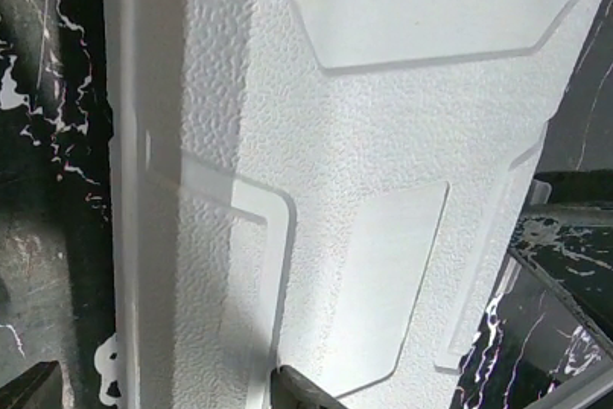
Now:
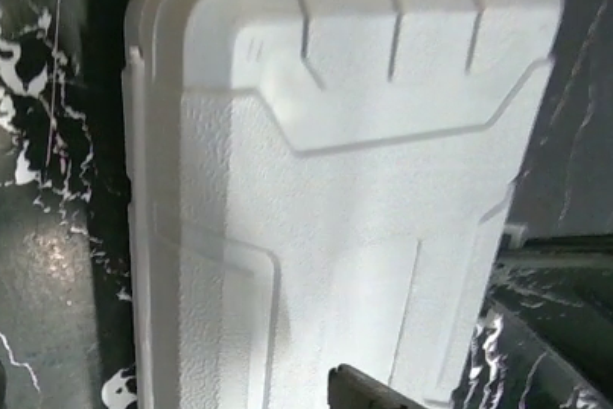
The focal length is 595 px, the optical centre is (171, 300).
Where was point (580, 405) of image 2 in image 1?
[568, 370]
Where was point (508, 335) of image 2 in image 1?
[511, 297]
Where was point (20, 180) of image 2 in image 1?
[5, 104]
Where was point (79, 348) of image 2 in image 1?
[71, 308]
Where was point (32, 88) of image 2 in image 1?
out of view
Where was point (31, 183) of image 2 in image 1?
[18, 108]
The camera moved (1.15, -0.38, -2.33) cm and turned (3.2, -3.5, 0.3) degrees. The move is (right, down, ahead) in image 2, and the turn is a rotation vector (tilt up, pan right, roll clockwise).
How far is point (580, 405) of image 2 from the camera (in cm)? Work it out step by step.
Match in image 1: (568, 370)
Lens distortion: too large to triangulate
Depth ≈ 39.0 cm
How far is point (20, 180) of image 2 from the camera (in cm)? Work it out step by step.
Match in image 1: (5, 104)
Lens distortion: small
Corrected for the turn = (5, 104) rotated by (-3.2, 3.5, -0.3) degrees = (45, 144)
Shift in y = 144 − 180 = -36 px
Pixels from centre = 144 − 300 = -156 px
Depth = (focal length × move down − pixels from centre × move ahead) ÷ shift = (595 × (-0.38) − (-156) × (-2.33)) ÷ (-36) = (-226.1 − 363.48) ÷ (-36) = -589.58 ÷ (-36) = 16.4 cm
